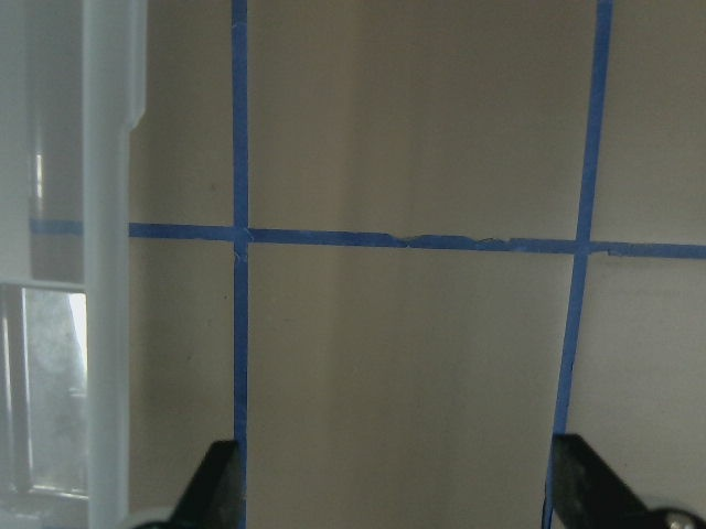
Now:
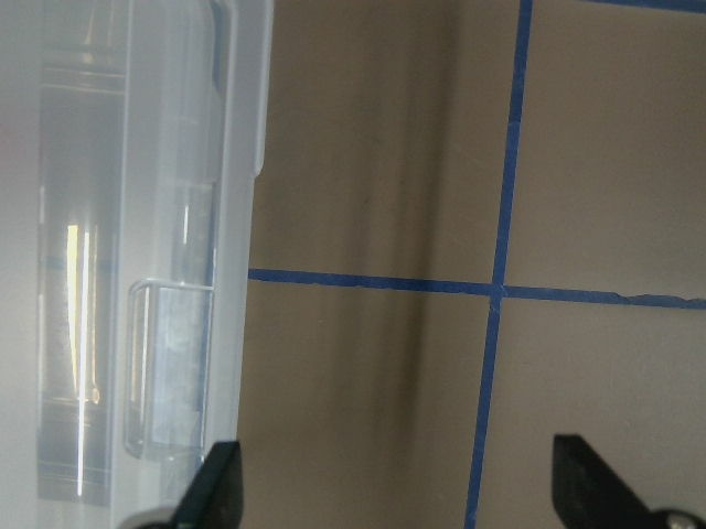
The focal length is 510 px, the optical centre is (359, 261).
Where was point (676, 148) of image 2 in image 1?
[448, 49]
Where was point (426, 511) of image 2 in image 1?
hidden
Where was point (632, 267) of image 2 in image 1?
[404, 201]
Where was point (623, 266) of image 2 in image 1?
[393, 200]
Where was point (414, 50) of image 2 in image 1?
out of view
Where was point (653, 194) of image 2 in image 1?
[423, 110]
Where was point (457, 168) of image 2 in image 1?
[175, 85]
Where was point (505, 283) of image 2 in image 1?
[250, 226]
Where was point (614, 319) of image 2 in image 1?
[388, 265]
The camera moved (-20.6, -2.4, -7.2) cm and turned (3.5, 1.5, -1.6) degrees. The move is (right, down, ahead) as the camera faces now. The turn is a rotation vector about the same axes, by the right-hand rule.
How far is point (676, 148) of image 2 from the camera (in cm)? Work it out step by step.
In image 1: (448, 49)
Lens distortion: small
Without the rotation = (448, 49) rotated by (-3.5, -1.5, 1.6) degrees = (438, 88)
Shift in x = 438 - 676 = -238 px
Pixels from centre = 438 - 359 = 79 px
Depth = (focal length * move right - pixels from centre * move ahead) / shift = (510 * (-20.6) - 79 * (-7.2)) / (-238) = (-10506 - (-568.8)) / (-238) = -9937.2 / (-238) = 41.8 cm
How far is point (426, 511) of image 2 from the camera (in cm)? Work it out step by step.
In image 1: hidden, so can't triangulate
Depth by eye ~ 44.9 cm
